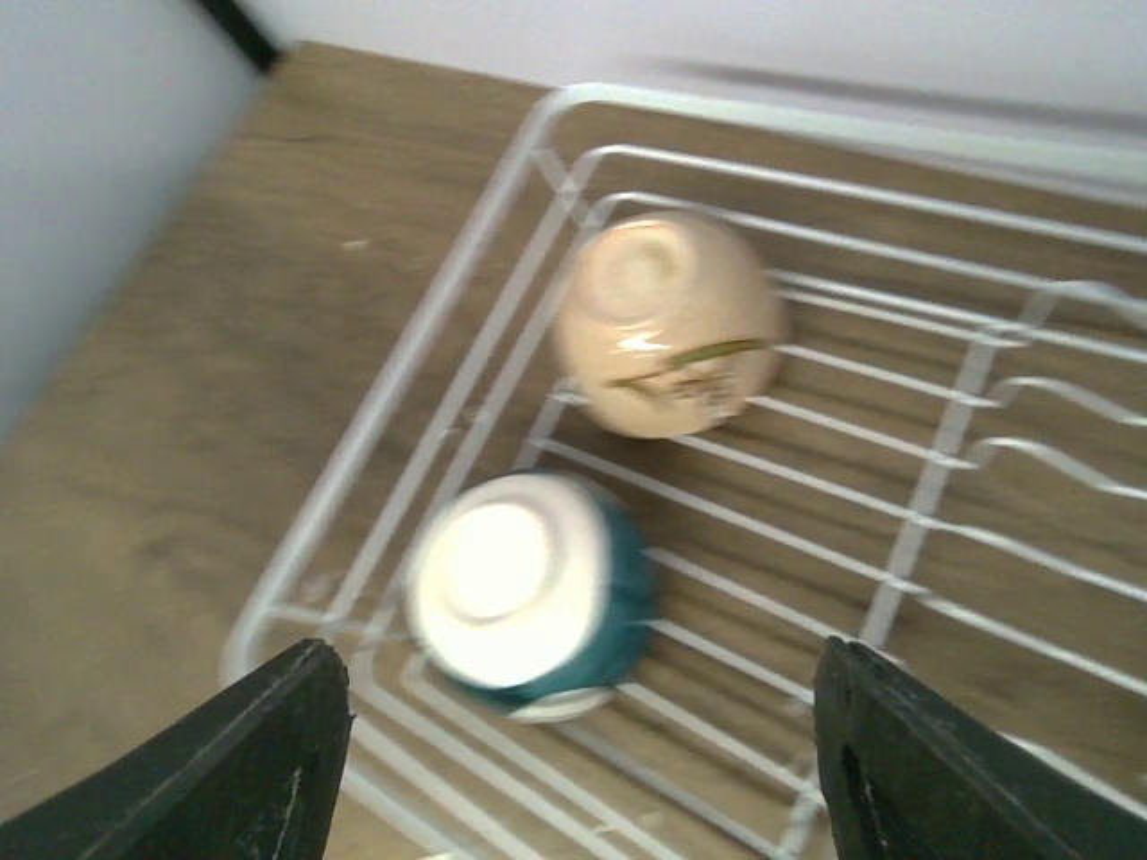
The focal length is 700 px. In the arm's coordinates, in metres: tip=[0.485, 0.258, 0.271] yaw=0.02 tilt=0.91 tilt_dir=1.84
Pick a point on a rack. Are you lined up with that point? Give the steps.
Rack: at (932, 538)
Where the gripper would land if it went straight down: (751, 729)
Offset right in the image ≈ 0.089 m
Offset up in the image ≈ 0.078 m
Image right, in the arm's axes = (cos(yaw), sin(yaw)) = (cos(0.02), sin(0.02)) = (1.000, 0.020)
Image up, in the arm's axes = (-sin(yaw), cos(yaw)) = (-0.020, 1.000)
Move = offset right * image right + offset up * image up = 0.089 * (1.000, 0.020) + 0.078 * (-0.020, 1.000) = (0.087, 0.080) m
Target = tip + move = (0.485, 0.258) + (0.087, 0.080) = (0.572, 0.338) m
Distance to move = sqrt(0.087^2 + 0.080^2) = 0.118 m
Lined up (within 0.02 m)? 0.118 >= 0.02, so no
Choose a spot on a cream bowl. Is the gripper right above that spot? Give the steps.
Cream bowl: at (667, 325)
Where the gripper would land if it went straight down: (751, 729)
Offset right in the image ≈ -0.013 m
Offset up in the image ≈ 0.163 m
Image right, in the arm's axes = (cos(yaw), sin(yaw)) = (cos(0.02), sin(0.02)) = (1.000, 0.020)
Image up, in the arm's axes = (-sin(yaw), cos(yaw)) = (-0.020, 1.000)
Move = offset right * image right + offset up * image up = -0.013 * (1.000, 0.020) + 0.163 * (-0.020, 1.000) = (-0.016, 0.163) m
Target = tip + move = (0.485, 0.258) + (-0.016, 0.163) = (0.469, 0.421) m
Distance to move = sqrt((-0.016)^2 + 0.163^2) = 0.164 m
Lined up (within 0.02 m)? 0.164 >= 0.02, so no
